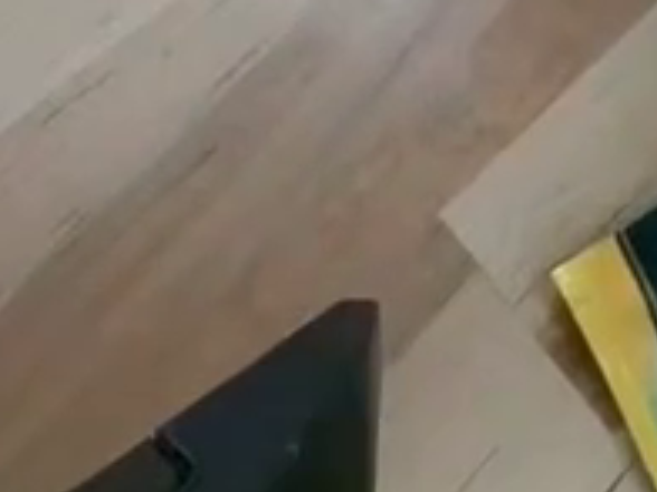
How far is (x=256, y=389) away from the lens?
3.34 inches

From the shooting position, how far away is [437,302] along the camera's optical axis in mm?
151

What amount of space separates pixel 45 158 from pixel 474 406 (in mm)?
66

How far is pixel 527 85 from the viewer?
0.154m

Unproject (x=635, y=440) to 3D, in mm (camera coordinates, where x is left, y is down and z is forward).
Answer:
(-46, 29, 160)

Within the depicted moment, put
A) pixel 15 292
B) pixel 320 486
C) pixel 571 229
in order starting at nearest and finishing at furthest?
pixel 320 486, pixel 15 292, pixel 571 229

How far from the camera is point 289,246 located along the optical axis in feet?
0.472

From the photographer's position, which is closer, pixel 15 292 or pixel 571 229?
pixel 15 292

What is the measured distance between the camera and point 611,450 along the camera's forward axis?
161 mm

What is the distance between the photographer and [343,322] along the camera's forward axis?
100mm

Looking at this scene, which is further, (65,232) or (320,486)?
(65,232)

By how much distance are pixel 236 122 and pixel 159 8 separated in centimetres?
1.7

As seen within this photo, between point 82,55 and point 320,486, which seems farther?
point 82,55

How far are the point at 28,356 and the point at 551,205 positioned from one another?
0.239 feet

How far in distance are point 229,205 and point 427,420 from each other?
40 mm

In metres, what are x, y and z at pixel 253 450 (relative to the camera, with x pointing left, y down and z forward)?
(0.005, 0.013, 0.074)

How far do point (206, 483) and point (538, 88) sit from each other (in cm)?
10.0

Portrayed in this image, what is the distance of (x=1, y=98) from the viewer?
132 mm

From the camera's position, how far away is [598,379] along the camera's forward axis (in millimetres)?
160

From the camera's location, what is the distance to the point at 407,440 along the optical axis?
0.150 metres

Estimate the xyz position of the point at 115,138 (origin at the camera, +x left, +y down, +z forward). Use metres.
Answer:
(0.025, -0.013, 0.136)

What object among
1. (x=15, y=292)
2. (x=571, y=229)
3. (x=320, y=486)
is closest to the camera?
(x=320, y=486)
